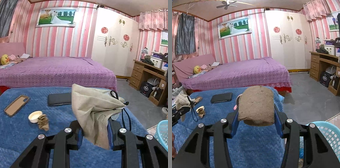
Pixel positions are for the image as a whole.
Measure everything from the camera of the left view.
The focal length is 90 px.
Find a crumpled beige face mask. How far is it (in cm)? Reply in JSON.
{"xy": [95, 109], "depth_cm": 9.7}
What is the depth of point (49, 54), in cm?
239.4
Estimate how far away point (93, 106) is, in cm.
9.6
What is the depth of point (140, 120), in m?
1.080
